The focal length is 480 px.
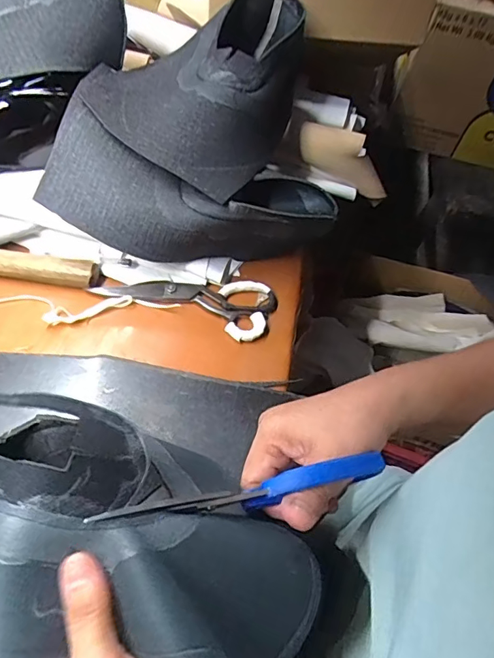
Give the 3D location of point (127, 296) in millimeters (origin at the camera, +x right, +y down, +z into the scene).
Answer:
(-122, -33, 475)

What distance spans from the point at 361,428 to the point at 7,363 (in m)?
0.301

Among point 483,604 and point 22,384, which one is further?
point 22,384

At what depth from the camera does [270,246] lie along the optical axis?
503 millimetres

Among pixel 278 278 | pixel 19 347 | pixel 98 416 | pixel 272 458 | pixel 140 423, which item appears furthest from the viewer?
pixel 278 278

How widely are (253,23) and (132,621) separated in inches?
22.61

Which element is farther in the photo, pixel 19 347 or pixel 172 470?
pixel 19 347

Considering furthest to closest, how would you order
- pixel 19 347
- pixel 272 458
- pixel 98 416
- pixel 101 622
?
1. pixel 19 347
2. pixel 272 458
3. pixel 98 416
4. pixel 101 622

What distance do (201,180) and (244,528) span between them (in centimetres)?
29.1

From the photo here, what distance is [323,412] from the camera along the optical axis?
32.0 centimetres

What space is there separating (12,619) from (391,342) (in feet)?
2.341

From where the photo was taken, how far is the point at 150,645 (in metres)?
0.218

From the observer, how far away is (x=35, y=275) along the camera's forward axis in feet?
1.521

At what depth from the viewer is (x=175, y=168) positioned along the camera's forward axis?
421mm

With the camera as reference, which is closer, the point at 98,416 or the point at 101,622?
the point at 101,622

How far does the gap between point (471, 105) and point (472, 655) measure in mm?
1214

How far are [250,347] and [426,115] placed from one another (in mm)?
935

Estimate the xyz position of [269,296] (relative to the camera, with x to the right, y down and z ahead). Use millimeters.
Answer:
(22, -34, 502)

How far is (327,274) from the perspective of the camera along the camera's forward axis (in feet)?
3.823

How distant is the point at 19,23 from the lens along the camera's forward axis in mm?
407

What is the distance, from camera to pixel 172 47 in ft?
1.798

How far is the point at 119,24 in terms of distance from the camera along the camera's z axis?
43.8cm

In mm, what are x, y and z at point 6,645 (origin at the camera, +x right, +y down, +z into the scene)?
(-111, 146, 213)
